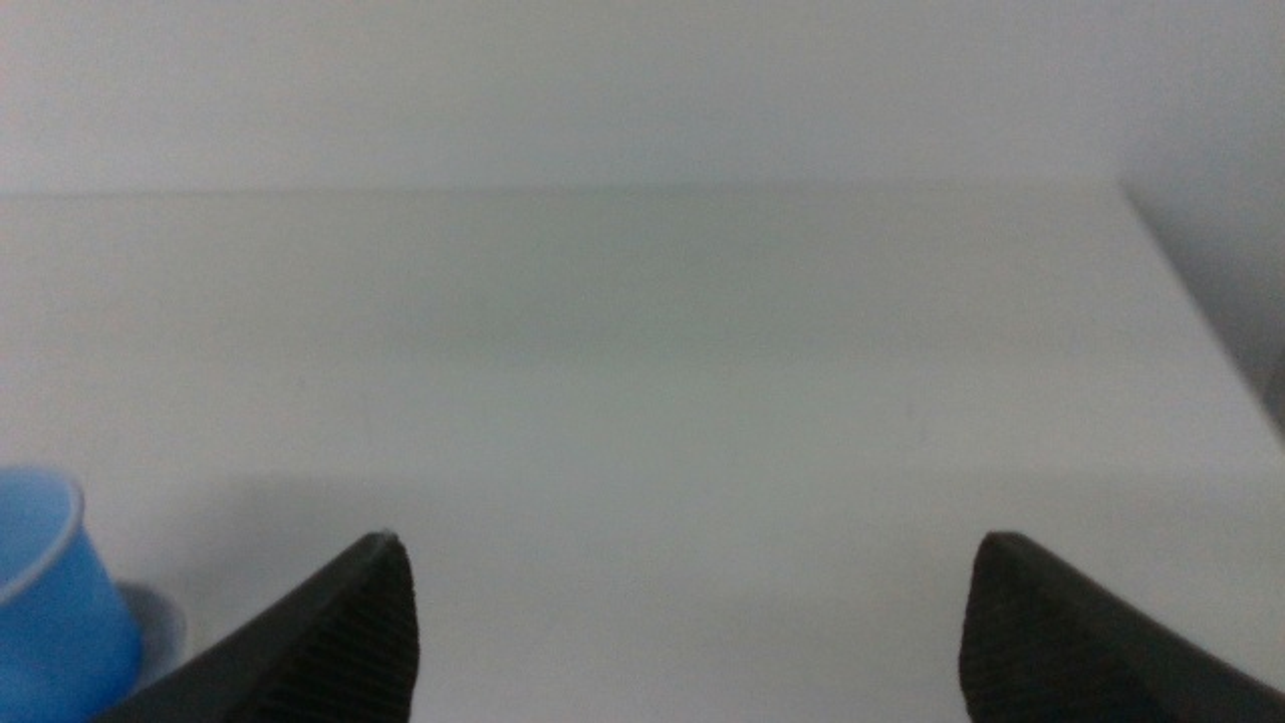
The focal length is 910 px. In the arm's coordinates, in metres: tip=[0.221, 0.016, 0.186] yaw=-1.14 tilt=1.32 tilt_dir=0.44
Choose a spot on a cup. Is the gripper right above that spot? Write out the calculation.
Cup: at (43, 589)
Spot straight below the gripper: below the image
Error right in the image ≈ -0.193 m
Error up in the image ≈ 0.106 m
Image right, in the arm's axes = (cos(yaw), sin(yaw)) = (cos(-1.14), sin(-1.14)) = (0.418, -0.909)
Image up, in the arm's axes = (-sin(yaw), cos(yaw)) = (0.909, 0.418)
Move = error right · image right + error up · image up = -0.193 · (0.418, -0.909) + 0.106 · (0.909, 0.418) = (0.016, 0.220) m
New position = tip + move = (0.221, 0.016) + (0.016, 0.220) = (0.237, 0.236) m
Distance to move = √(0.016² + 0.220²) = 0.221 m
Lined up (within 0.02 m)? 0.221 ≥ 0.02, so no
